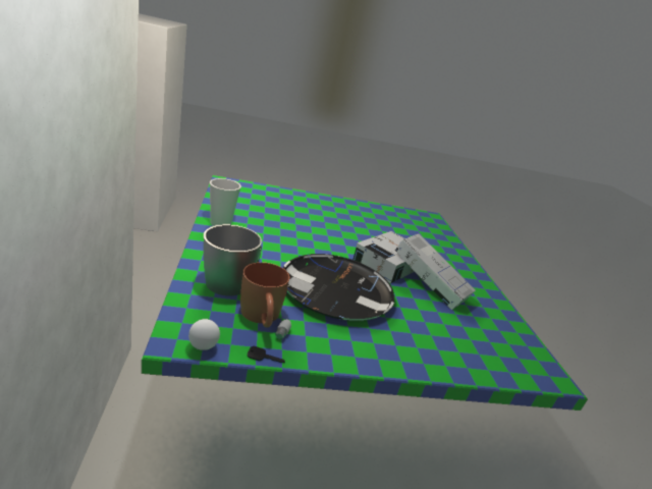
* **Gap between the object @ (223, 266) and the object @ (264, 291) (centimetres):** 0.9
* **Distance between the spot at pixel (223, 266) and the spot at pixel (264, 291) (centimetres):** 9.1
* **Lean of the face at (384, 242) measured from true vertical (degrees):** 90
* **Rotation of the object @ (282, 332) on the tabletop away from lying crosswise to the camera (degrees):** 75
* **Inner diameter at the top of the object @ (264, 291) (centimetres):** 7.2
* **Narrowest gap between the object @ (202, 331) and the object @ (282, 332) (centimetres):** 8.8
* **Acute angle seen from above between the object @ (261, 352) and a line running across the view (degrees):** 11
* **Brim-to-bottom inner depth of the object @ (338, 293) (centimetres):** 1.4
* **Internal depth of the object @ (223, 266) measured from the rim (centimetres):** 9.0
